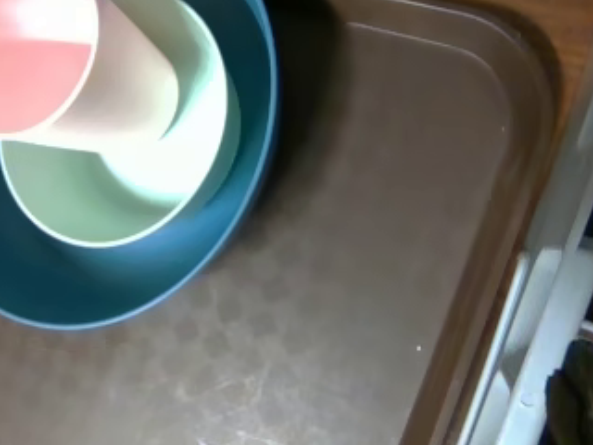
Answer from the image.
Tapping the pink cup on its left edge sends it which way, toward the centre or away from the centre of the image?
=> toward the centre
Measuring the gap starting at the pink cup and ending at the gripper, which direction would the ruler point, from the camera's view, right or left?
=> right
